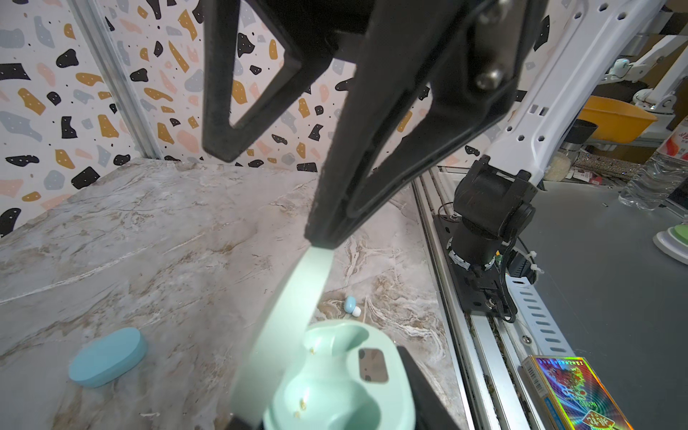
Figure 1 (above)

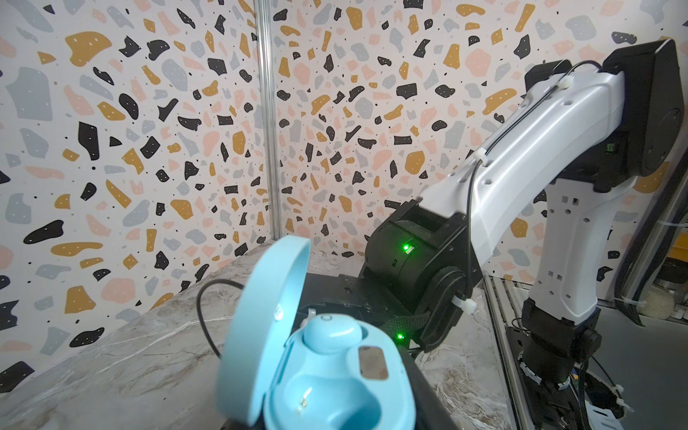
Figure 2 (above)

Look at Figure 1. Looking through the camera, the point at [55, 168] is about 476 millimeters away.
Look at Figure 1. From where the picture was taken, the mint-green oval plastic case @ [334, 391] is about 67 millimeters away.
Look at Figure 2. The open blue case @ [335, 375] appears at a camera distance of 72 millimeters.
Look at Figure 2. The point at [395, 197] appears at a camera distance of 752 millimeters.
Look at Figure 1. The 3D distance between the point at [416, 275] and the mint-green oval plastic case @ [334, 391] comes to 330 millimeters.
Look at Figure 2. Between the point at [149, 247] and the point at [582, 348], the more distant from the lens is the point at [149, 247].
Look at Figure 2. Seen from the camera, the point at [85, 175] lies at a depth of 423 millimeters.
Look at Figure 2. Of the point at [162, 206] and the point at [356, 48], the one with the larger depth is the point at [356, 48].
